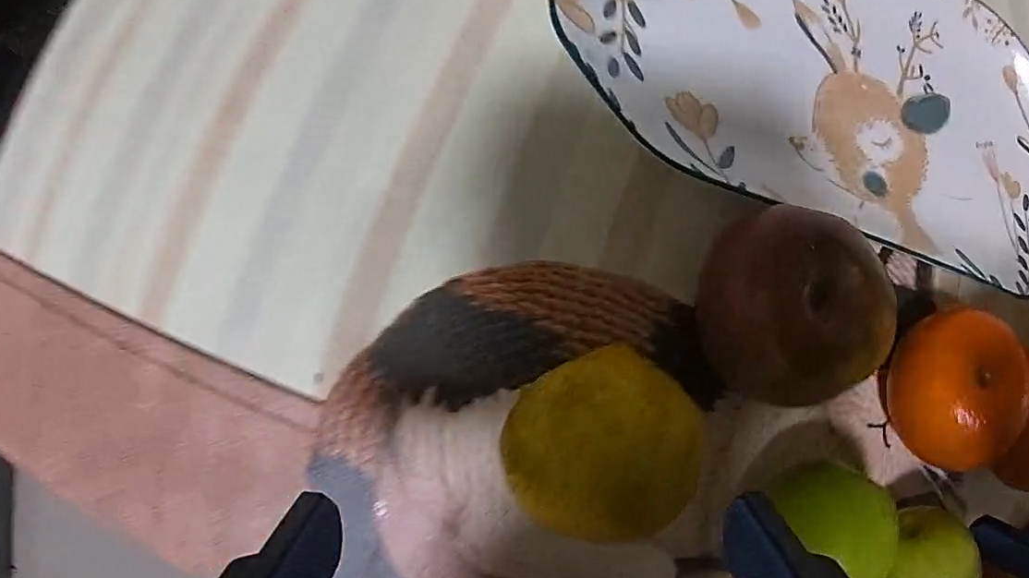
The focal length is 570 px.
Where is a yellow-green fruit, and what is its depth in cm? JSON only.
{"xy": [599, 441], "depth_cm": 13.9}
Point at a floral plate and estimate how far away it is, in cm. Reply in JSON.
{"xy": [774, 50], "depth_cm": 19.2}
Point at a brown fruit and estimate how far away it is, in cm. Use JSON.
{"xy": [794, 304], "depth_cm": 14.1}
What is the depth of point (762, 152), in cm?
18.7
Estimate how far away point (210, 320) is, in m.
0.185
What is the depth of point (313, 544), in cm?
9.5
